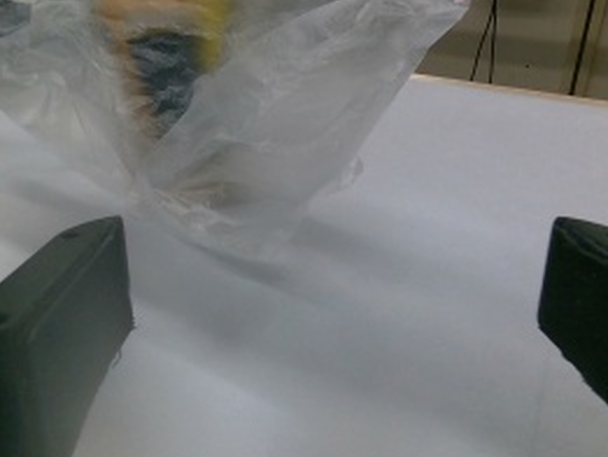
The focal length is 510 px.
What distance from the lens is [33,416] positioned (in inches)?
2.58

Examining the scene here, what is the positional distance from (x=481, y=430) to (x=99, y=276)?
0.158m

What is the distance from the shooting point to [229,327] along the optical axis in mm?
239

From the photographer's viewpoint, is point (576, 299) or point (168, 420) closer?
point (576, 299)

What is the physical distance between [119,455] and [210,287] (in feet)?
0.309

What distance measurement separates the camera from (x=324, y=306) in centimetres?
24.8

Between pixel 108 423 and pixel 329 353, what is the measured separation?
9.4 centimetres

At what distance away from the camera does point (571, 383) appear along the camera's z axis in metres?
0.205

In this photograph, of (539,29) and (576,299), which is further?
(539,29)

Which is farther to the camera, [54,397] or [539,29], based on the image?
[539,29]

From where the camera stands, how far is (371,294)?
9.92 inches

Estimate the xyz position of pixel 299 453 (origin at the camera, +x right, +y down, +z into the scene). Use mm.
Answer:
(-2, 81, 185)

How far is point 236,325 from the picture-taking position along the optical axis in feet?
0.786

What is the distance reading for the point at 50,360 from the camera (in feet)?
0.225

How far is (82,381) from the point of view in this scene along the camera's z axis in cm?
7.9

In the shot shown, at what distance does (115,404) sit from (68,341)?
0.149m

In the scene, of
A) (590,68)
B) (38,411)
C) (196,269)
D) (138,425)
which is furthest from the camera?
(590,68)

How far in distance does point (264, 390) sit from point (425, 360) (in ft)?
0.225

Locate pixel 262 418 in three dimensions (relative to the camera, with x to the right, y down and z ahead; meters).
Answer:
(-0.016, 0.073, 0.197)

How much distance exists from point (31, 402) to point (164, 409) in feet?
0.484

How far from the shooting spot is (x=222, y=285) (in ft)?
0.867

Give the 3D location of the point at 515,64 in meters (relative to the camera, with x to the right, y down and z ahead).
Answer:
(0.636, -0.494, 1.518)

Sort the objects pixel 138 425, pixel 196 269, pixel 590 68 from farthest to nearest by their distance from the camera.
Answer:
pixel 590 68 > pixel 196 269 > pixel 138 425
